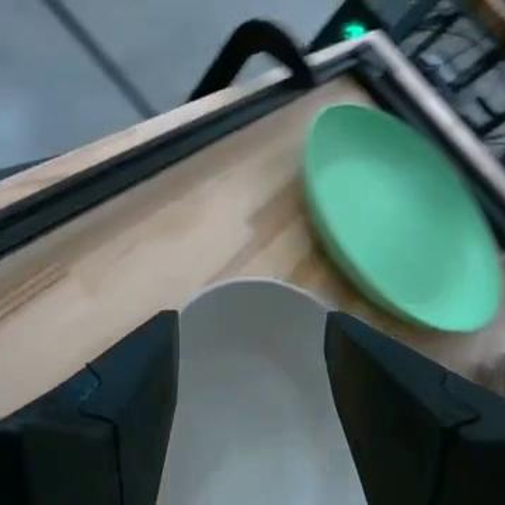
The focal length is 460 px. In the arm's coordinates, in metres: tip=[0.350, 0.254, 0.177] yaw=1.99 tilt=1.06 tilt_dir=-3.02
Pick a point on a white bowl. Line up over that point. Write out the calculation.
White bowl: pixel (257, 448)
Going straight down, the gripper lands at: (85, 471)
Gap right in the image ~ 0.105 m
Gap up in the image ~ 0.023 m
Image right, in the arm's axes = (cos(yaw), sin(yaw)) = (cos(1.99), sin(1.99)) = (-0.407, 0.913)
Image up, in the arm's axes = (-sin(yaw), cos(yaw)) = (-0.913, -0.407)
Move = gap right * image right + gap up * image up = 0.105 * (-0.407, 0.913) + 0.023 * (-0.913, -0.407) = (-0.064, 0.087) m
New position = tip + move = (0.350, 0.254) + (-0.064, 0.087) = (0.286, 0.341) m
Distance to move = sqrt((-0.064)**2 + 0.087**2) = 0.108 m
Lined up to begin with (within 0.02 m)? 0.108 >= 0.02, so no
